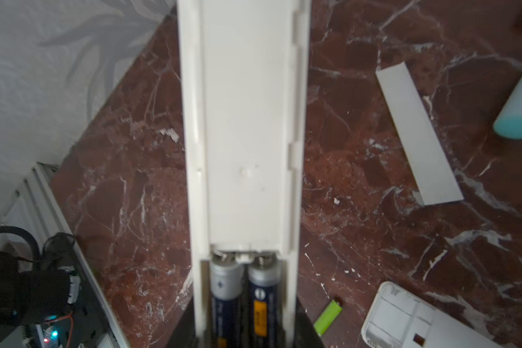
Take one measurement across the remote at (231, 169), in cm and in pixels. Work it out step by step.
True size ≈ 2.9 cm
Endpoints: (186, 169), (302, 169)
Size in pixels = 302 - 186 = 116 px
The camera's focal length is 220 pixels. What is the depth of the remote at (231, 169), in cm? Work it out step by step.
Depth = focal length · true size / size in pixels = 220 · 2.9 / 116 = 5.5 cm
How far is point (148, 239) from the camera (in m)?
0.323
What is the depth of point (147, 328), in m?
0.283
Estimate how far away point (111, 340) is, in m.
0.298
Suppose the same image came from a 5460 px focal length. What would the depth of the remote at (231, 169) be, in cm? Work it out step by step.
Depth = focal length · true size / size in pixels = 5460 · 2.9 / 116 = 136.5 cm
